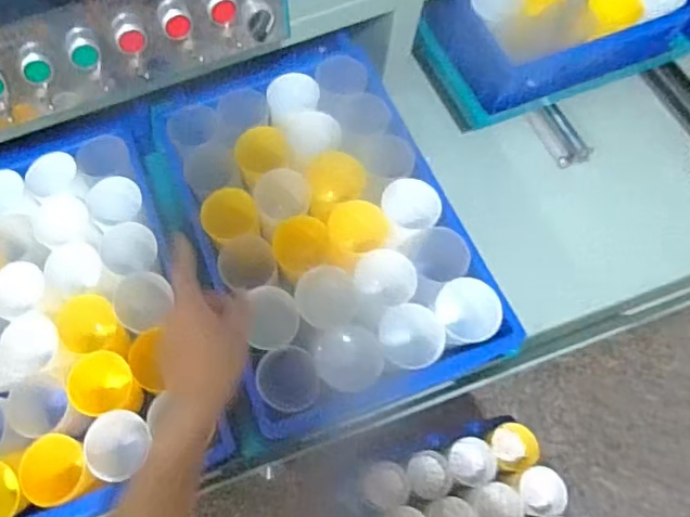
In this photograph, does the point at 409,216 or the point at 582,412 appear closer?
the point at 409,216

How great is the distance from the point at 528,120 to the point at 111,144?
0.581m

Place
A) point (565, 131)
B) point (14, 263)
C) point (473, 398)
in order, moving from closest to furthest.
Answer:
point (14, 263)
point (565, 131)
point (473, 398)

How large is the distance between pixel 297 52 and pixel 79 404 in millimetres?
496

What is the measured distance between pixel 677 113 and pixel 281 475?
915mm

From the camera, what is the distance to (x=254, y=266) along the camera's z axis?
2.110 feet

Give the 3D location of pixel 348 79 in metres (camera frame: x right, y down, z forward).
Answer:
(-0.001, -0.221, 0.740)

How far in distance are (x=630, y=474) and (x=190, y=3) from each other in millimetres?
1183

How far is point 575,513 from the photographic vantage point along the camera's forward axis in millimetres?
1248

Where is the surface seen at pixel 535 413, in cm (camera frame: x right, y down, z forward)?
(36.3, 30.4, 130.1)

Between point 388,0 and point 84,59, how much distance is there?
40.3 cm

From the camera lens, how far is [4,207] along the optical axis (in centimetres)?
63.7

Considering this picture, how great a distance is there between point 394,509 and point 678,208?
55.9 cm

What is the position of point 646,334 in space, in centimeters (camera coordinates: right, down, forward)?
(59.8, 15.0, 136.8)

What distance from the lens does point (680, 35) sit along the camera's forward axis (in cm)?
87.8

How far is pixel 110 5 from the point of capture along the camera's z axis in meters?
0.518

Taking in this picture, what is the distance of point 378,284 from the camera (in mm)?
657

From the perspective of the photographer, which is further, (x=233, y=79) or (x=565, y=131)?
(x=565, y=131)

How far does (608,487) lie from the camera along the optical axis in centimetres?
126.0

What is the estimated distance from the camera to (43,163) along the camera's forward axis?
0.661 meters

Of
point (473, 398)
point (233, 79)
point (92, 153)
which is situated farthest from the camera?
point (473, 398)

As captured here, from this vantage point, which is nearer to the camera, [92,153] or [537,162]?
[92,153]

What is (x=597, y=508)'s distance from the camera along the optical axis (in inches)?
49.04
